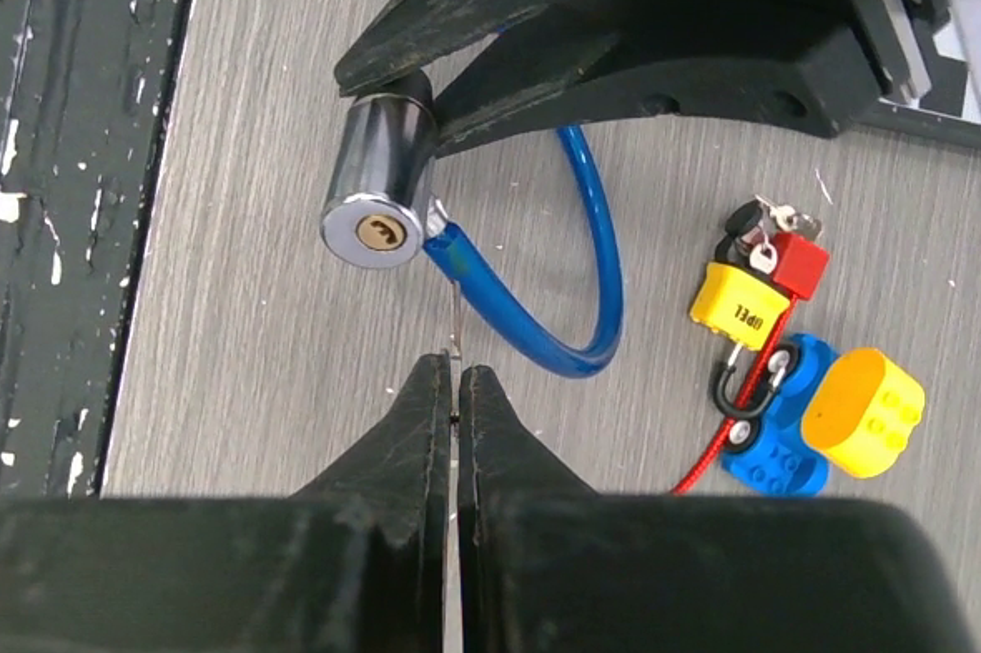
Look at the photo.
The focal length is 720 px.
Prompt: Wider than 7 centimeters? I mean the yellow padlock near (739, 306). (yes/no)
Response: no

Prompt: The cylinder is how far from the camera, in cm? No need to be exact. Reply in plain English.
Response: Around 16 centimeters.

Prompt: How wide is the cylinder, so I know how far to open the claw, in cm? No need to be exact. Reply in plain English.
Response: That'd be about 2 centimeters.

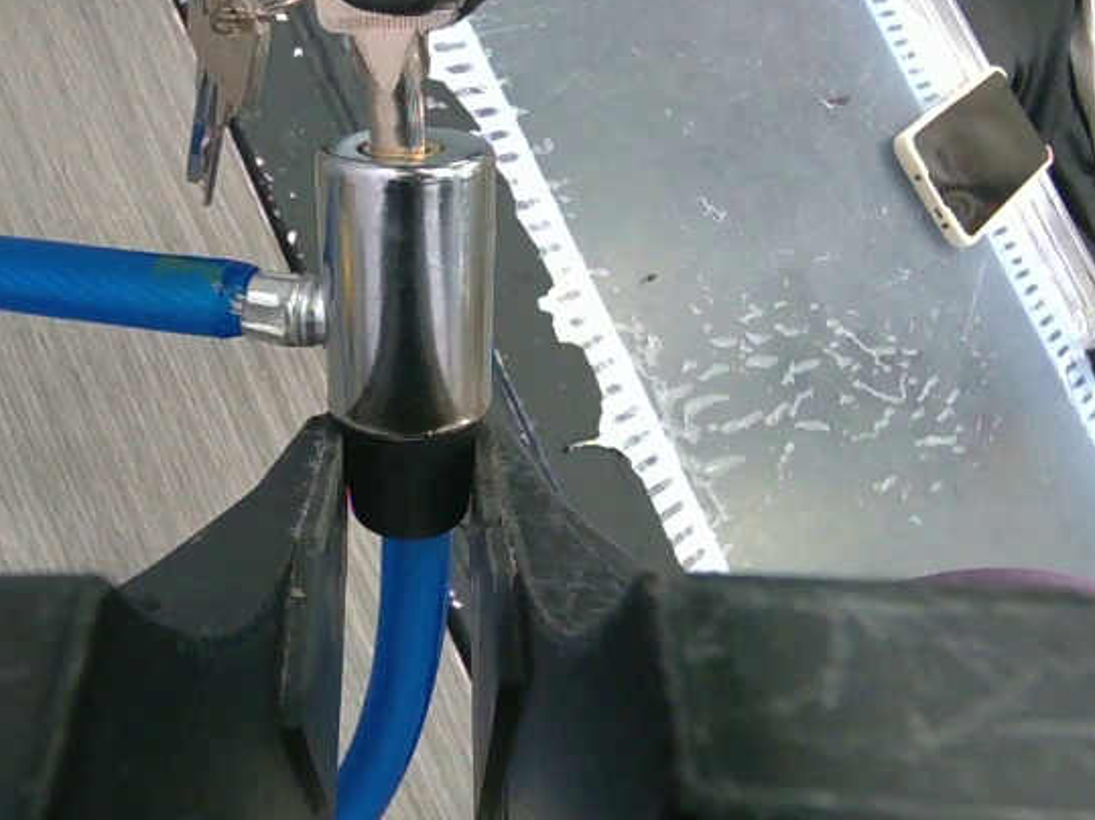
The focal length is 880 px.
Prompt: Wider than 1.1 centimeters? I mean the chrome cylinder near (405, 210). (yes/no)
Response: yes

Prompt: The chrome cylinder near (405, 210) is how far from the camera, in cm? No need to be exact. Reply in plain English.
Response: Around 11 centimeters.

